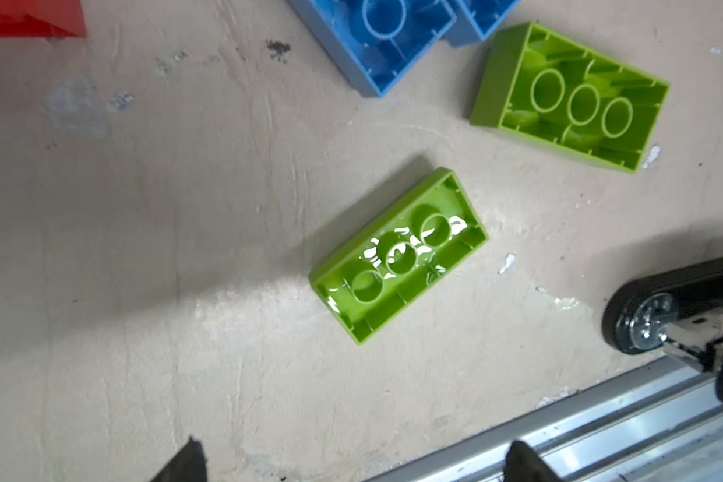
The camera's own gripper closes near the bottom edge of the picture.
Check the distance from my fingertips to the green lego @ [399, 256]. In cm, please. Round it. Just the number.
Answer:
7
